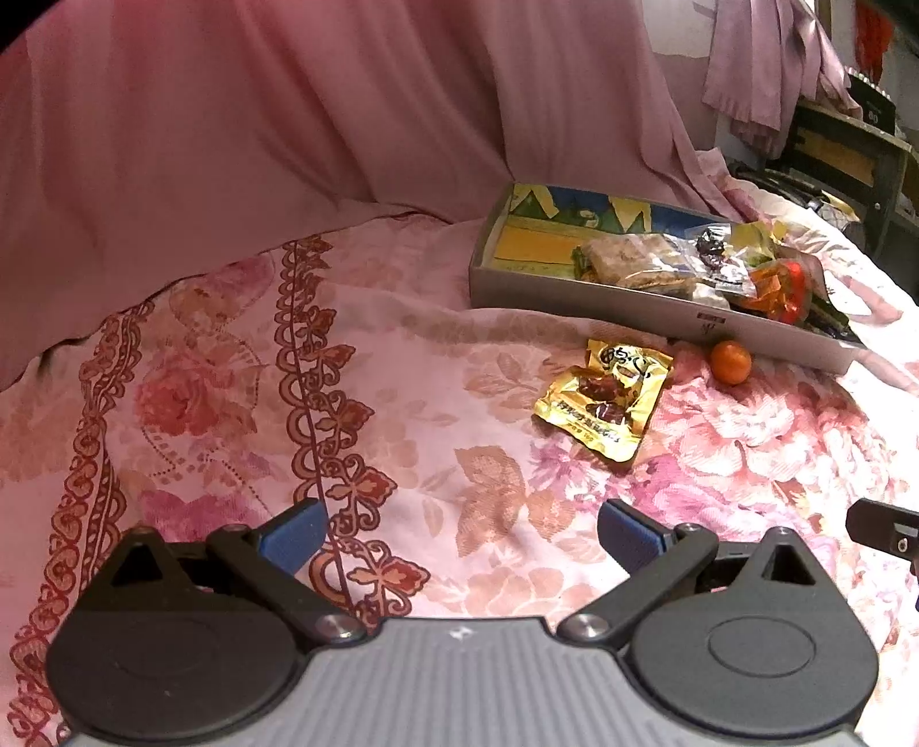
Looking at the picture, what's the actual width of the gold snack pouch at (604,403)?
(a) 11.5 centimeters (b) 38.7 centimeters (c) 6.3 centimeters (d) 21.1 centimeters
c
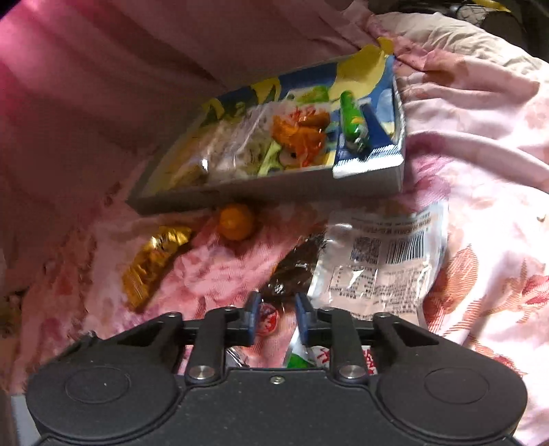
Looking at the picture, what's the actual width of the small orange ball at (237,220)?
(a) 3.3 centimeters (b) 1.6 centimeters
a
